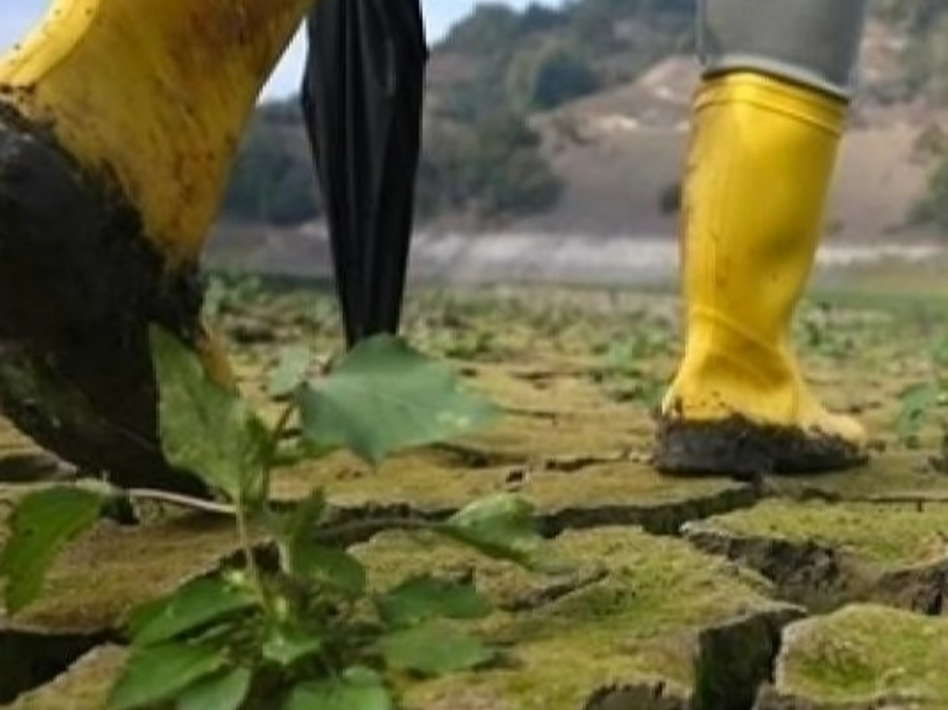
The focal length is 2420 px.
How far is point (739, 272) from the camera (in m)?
1.880
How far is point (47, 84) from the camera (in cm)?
135.4
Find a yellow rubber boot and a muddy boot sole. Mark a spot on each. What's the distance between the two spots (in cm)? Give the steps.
Yellow rubber boot: at (751, 283), depth ≈ 188.6 cm
Muddy boot sole: at (45, 290), depth ≈ 136.9 cm
Offset across the image ≈ 41.0 cm
Depth offset = 188.6 - 136.9 = 51.7 cm
Total distance = √(offset across the image² + depth offset²) = √(41.0² + 51.7²) = 66.0 cm
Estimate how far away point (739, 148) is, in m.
1.861
